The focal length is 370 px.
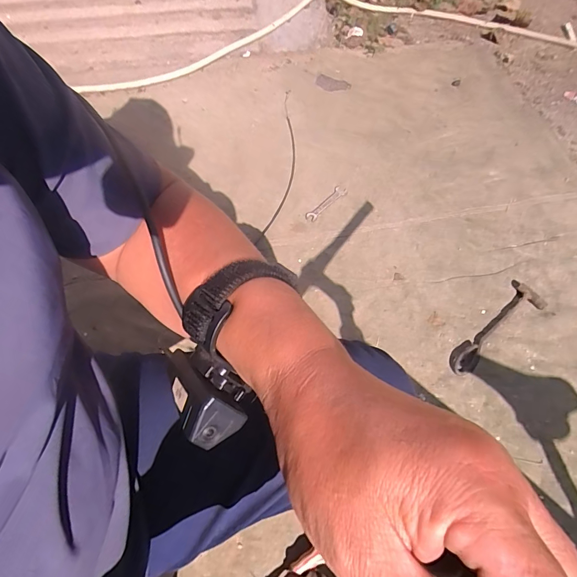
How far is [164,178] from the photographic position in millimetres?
282

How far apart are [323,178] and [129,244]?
0.888 metres

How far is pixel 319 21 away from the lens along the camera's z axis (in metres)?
1.376

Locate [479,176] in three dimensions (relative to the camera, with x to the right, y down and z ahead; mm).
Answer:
(521, -307, 1016)

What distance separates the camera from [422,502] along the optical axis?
0.120m

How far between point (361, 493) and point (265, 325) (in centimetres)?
8.9

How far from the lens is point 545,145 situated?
1.051m

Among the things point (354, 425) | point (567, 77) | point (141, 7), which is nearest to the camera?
point (354, 425)

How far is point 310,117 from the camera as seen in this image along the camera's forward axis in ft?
3.867

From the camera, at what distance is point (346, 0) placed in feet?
4.634

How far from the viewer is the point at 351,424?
140 millimetres

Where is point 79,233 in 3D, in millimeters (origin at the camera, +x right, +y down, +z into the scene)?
(-135, -35, 241)

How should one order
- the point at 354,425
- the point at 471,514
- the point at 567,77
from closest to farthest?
the point at 471,514
the point at 354,425
the point at 567,77

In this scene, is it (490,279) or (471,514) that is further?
(490,279)

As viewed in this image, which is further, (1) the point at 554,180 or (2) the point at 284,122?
(2) the point at 284,122

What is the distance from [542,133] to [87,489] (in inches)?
52.09

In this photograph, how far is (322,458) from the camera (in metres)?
0.139

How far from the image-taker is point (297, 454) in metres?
0.149

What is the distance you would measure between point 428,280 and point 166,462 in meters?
0.734

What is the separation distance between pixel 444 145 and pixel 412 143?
0.296 ft

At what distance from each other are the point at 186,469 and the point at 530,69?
1419mm

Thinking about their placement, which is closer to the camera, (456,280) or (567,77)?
(456,280)

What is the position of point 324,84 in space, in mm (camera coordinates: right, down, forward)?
(129, -721, 1317)
